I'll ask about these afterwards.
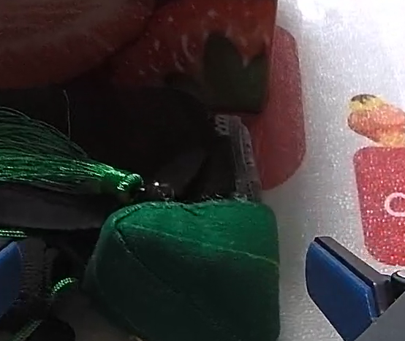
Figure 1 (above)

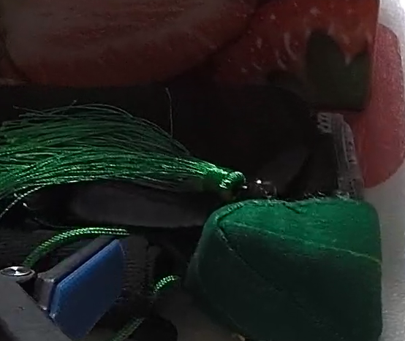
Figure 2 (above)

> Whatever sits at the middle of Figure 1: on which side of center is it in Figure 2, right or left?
right
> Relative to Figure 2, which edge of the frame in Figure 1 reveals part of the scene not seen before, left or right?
right
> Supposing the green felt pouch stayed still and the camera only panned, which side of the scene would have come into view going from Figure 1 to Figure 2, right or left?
left
